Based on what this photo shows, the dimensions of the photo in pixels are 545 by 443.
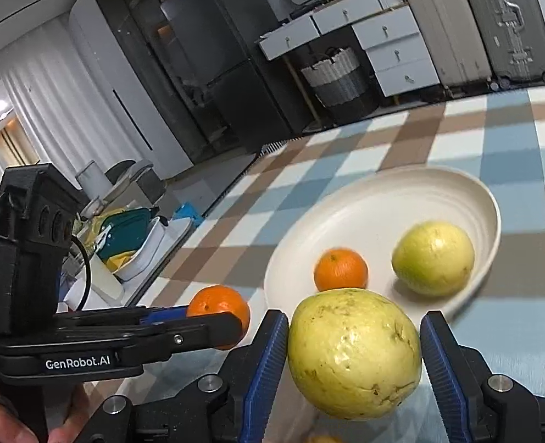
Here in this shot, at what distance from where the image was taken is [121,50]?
8.721ft

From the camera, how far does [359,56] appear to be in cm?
187.3

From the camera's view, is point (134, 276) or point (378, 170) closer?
point (378, 170)

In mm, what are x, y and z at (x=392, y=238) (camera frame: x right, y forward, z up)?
(102, 274, -14)

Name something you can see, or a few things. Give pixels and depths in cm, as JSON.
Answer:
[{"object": "plate", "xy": [393, 197], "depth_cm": 31.1}, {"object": "large yellow guava", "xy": [354, 361], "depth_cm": 9.6}]

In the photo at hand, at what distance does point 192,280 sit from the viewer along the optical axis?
432 millimetres

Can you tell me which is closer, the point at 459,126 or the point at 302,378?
the point at 302,378

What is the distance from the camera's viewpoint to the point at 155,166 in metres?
3.507

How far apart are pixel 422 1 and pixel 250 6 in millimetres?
1216

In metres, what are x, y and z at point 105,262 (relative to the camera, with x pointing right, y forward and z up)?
(-0.472, 0.854, -0.105)

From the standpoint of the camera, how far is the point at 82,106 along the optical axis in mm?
3013

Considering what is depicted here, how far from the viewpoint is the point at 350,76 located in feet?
6.034

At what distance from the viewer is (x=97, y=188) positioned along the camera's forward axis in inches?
59.84

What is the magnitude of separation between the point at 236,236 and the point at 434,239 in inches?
12.42

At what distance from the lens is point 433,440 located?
13.4 centimetres

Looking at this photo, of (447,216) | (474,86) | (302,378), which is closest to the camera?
(302,378)

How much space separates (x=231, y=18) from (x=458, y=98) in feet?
4.877

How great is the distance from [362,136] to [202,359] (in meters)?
0.395
